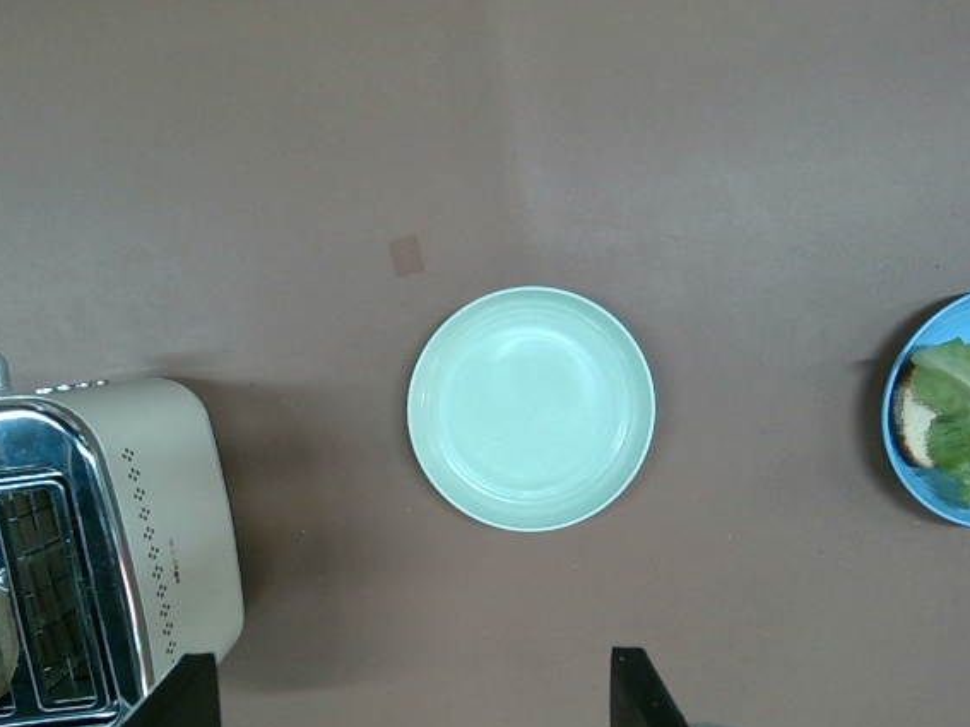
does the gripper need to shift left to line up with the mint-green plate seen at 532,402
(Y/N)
N

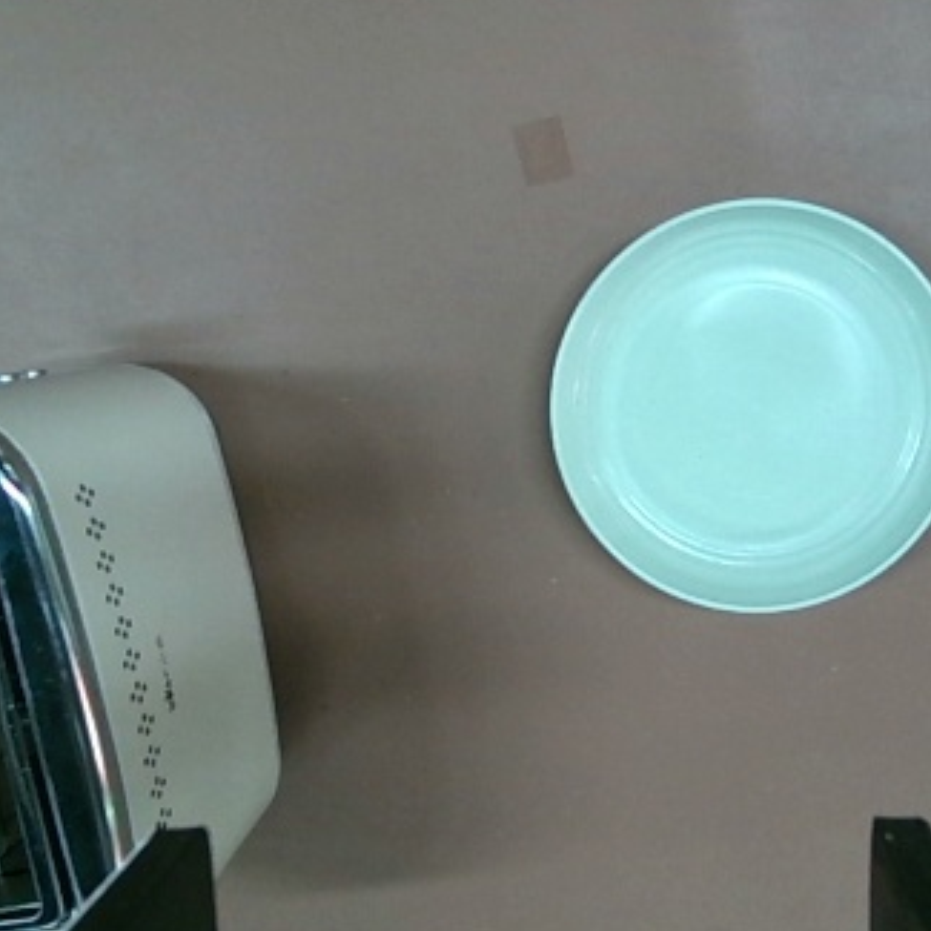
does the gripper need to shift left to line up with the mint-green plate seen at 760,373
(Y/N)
N

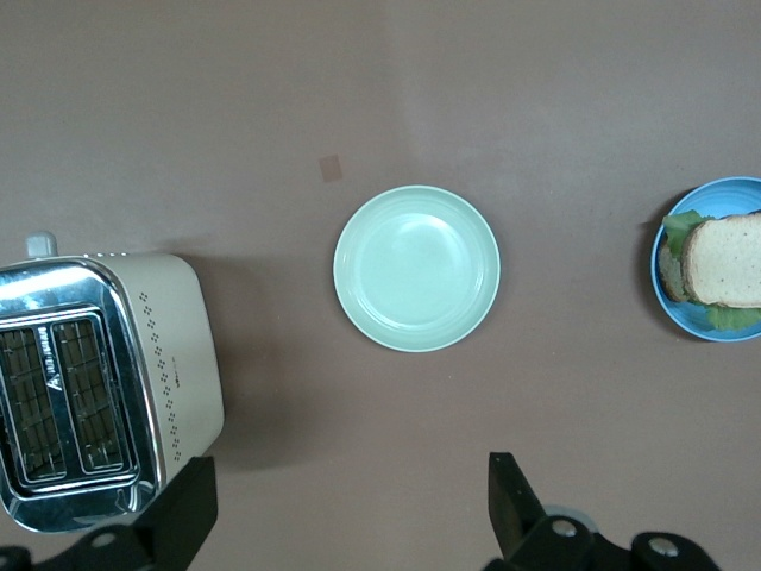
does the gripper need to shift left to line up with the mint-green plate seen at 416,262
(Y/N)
N

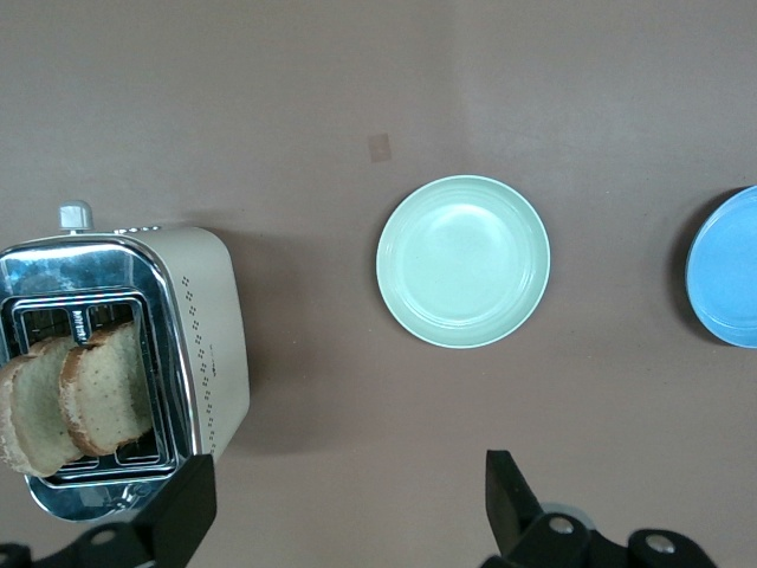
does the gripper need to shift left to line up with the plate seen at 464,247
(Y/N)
N

